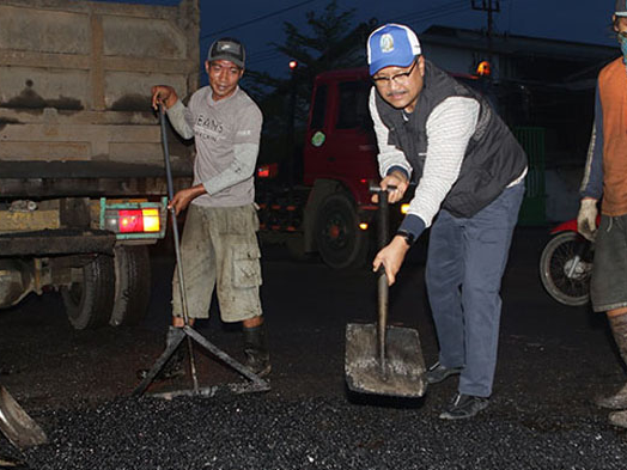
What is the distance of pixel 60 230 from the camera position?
609 cm

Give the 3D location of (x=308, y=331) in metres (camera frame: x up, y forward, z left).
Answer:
(-0.83, 7.06, 0.05)

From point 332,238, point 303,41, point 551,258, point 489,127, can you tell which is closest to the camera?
point 489,127

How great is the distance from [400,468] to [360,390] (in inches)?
21.9

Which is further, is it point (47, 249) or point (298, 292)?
point (298, 292)

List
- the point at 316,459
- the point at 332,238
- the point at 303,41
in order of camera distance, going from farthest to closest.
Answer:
the point at 303,41 → the point at 332,238 → the point at 316,459

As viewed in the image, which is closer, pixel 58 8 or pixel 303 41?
pixel 58 8

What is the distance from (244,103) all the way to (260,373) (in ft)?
5.59

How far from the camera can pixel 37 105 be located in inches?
232

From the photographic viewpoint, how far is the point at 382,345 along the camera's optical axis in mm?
4209

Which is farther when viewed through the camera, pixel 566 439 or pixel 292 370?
pixel 292 370

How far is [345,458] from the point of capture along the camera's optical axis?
3.65 metres

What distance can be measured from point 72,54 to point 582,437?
432 centimetres

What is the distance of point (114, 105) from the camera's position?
244 inches

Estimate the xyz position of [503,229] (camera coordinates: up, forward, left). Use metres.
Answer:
(0.03, 4.37, -0.99)

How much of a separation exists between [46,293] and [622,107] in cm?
701

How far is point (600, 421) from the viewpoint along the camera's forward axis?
14.1 ft

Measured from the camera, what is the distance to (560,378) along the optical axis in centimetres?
530

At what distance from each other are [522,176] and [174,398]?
2.27 m

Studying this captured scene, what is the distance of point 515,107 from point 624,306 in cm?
2675

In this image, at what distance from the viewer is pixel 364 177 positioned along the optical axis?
11.0 m

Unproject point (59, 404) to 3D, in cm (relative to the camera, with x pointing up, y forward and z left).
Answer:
(-99, 479, 148)

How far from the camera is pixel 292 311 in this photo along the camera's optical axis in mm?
8146
